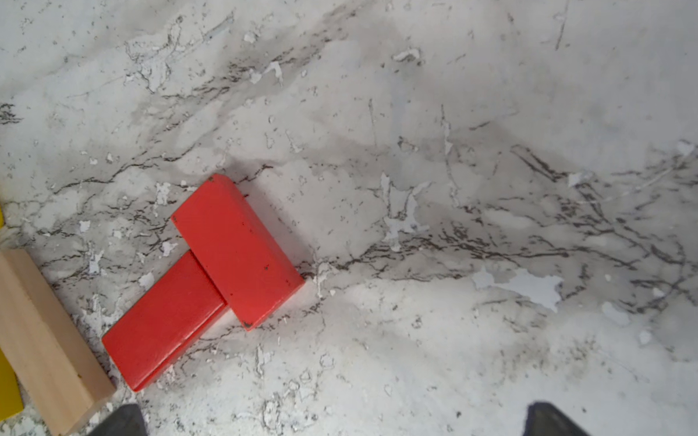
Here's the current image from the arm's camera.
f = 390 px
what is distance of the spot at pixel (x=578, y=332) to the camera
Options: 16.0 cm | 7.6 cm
16.0 cm
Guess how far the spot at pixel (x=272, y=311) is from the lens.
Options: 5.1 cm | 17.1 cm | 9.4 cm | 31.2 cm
17.1 cm
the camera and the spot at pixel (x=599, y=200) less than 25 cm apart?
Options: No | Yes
Yes
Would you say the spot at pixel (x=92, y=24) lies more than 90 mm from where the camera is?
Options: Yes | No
Yes
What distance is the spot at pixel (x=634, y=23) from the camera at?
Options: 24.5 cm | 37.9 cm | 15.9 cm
15.9 cm
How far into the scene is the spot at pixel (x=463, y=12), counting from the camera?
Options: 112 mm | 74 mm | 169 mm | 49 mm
169 mm
